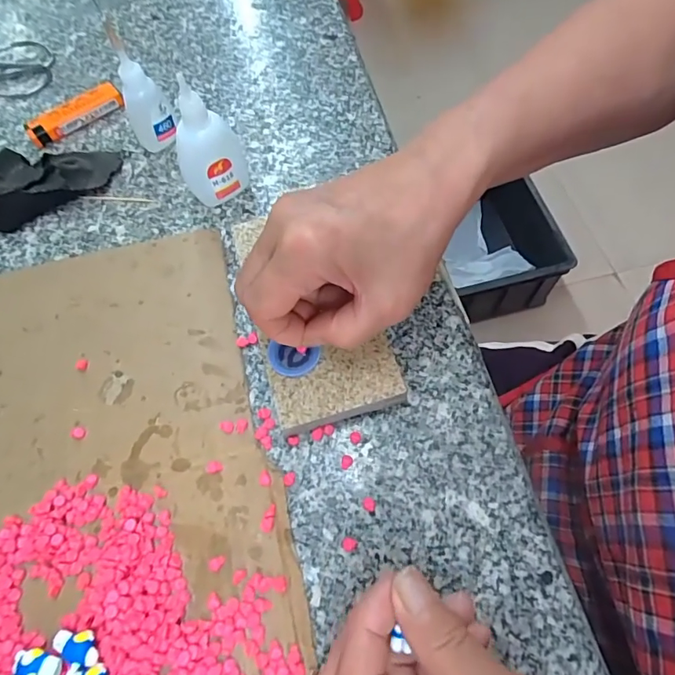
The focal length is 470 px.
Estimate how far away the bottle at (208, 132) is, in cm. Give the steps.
Endpoints: (176, 75), (245, 189)
Physical size ~ 9.2 cm
Size in pixels = sqrt((245 - 176)**2 + (189 - 75)**2) = 133 px
Distance from the camera = focal length * physical size / size in pixels = 470 * 9.2 / 133 = 32.5 cm
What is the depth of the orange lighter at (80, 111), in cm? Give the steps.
Endpoints: (29, 137), (119, 91)
Physical size ~ 8.5 cm
Size in pixels = sqrt((119 - 29)**2 + (137 - 91)**2) = 101 px
Distance from the camera = focal length * physical size / size in pixels = 470 * 8.5 / 101 = 39.6 cm
